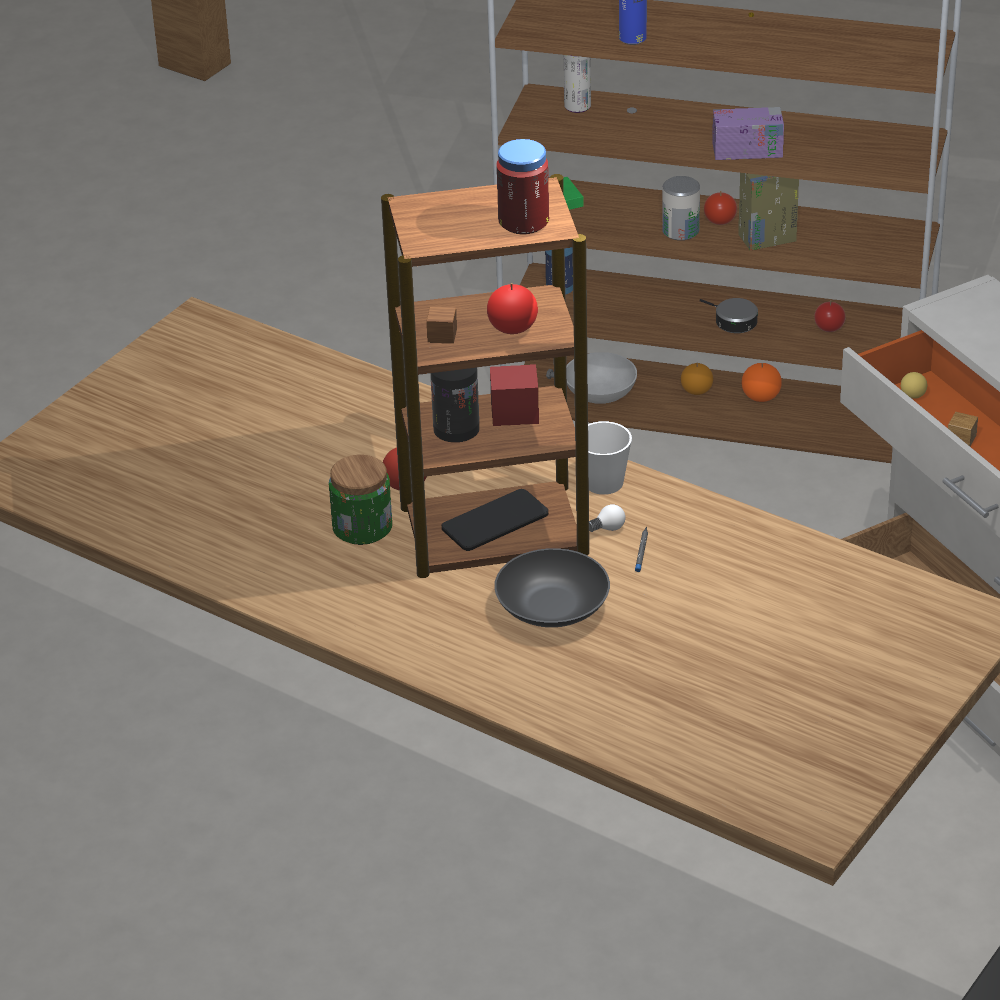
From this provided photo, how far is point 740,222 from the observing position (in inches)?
218.23

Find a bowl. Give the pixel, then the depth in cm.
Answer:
(552, 587), 395.7 cm

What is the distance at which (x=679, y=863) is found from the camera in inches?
189.42

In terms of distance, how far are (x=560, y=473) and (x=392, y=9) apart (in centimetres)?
341.1

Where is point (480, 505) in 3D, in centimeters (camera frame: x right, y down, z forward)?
(-2.9, 0.8, 409.4)

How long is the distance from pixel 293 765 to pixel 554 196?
1602 mm

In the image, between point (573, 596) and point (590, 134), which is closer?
point (573, 596)

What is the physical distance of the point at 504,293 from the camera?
12.446 ft

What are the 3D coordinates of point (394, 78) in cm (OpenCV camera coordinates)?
(-26.4, -105.6, 698.8)

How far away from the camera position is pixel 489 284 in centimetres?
624.4

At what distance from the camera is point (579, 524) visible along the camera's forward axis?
398.1cm

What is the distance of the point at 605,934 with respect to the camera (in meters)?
4.686

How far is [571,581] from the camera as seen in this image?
396.1 centimetres

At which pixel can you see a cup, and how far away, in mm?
(607, 456), 4070 mm

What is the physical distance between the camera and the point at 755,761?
3.671 meters

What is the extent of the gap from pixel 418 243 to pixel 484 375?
2.278 metres

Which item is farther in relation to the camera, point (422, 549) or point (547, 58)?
point (547, 58)

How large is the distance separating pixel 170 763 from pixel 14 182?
2.097 metres

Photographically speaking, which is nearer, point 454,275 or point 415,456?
point 415,456
